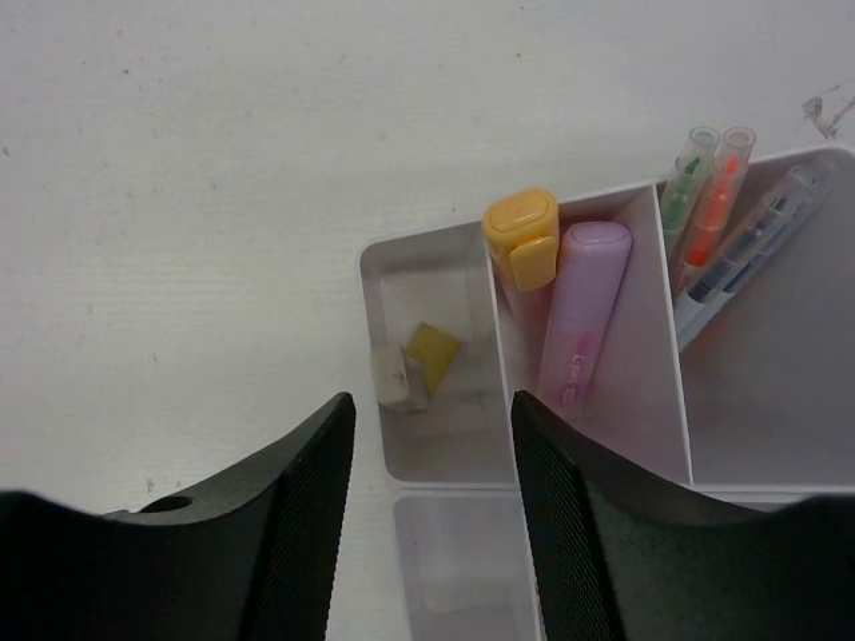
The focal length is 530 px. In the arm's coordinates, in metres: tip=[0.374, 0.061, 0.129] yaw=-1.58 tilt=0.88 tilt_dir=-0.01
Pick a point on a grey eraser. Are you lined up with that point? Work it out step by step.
Grey eraser: at (397, 378)
Where the gripper would land if it went straight down: (436, 366)
Error right in the picture ~ -0.017 m
Error up in the picture ~ -0.003 m
Picture right, in the arm's axes = (cos(yaw), sin(yaw)) = (cos(-1.58), sin(-1.58)) = (-0.009, -1.000)
Picture up, in the arm's axes = (-sin(yaw), cos(yaw)) = (1.000, -0.009)
Move = error right * picture right + error up * picture up = -0.017 * (-0.009, -1.000) + (-0.003) * (1.000, -0.009) = (-0.003, 0.017) m
New position = tip + move = (0.374, 0.061) + (-0.003, 0.017) = (0.371, 0.078) m
Distance to move = sqrt((-0.003)**2 + 0.017**2) = 0.017 m
Lined up (within 0.02 m)? 0.017 < 0.02, so yes
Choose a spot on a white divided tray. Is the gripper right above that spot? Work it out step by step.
White divided tray: at (401, 255)
Where the gripper would land if it went straight down: (436, 366)
Error right in the picture ~ -0.014 m
Error up in the picture ~ 0.049 m
Picture right, in the arm's axes = (cos(yaw), sin(yaw)) = (cos(-1.58), sin(-1.58)) = (-0.009, -1.000)
Picture up, in the arm's axes = (-sin(yaw), cos(yaw)) = (1.000, -0.009)
Move = error right * picture right + error up * picture up = -0.014 * (-0.009, -1.000) + 0.049 * (1.000, -0.009) = (0.049, 0.014) m
New position = tip + move = (0.374, 0.061) + (0.049, 0.014) = (0.423, 0.075) m
Distance to move = sqrt(0.049**2 + 0.014**2) = 0.051 m
Lined up (within 0.02 m)? 0.051 >= 0.02, so no
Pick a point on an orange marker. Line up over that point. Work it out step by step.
Orange marker: at (523, 238)
Where the gripper would land if it went straight down: (436, 366)
Error right in the picture ~ 0.027 m
Error up in the picture ~ 0.045 m
Picture right, in the arm's axes = (cos(yaw), sin(yaw)) = (cos(-1.58), sin(-1.58)) = (-0.009, -1.000)
Picture up, in the arm's axes = (-sin(yaw), cos(yaw)) = (1.000, -0.009)
Move = error right * picture right + error up * picture up = 0.027 * (-0.009, -1.000) + 0.045 * (1.000, -0.009) = (0.045, -0.027) m
New position = tip + move = (0.374, 0.061) + (0.045, -0.027) = (0.419, 0.034) m
Distance to move = sqrt(0.045**2 + (-0.027)**2) = 0.052 m
Lined up to begin with (within 0.02 m)? 0.052 >= 0.02, so no
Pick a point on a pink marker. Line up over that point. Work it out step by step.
Pink marker: at (585, 313)
Where the gripper would land if it went straight down: (436, 366)
Error right in the picture ~ 0.056 m
Error up in the picture ~ 0.025 m
Picture right, in the arm's axes = (cos(yaw), sin(yaw)) = (cos(-1.58), sin(-1.58)) = (-0.009, -1.000)
Picture up, in the arm's axes = (-sin(yaw), cos(yaw)) = (1.000, -0.009)
Move = error right * picture right + error up * picture up = 0.056 * (-0.009, -1.000) + 0.025 * (1.000, -0.009) = (0.024, -0.056) m
New position = tip + move = (0.374, 0.061) + (0.024, -0.056) = (0.398, 0.005) m
Distance to move = sqrt(0.024**2 + (-0.056)**2) = 0.061 m
Lined up to begin with (within 0.02 m)? 0.061 >= 0.02, so no
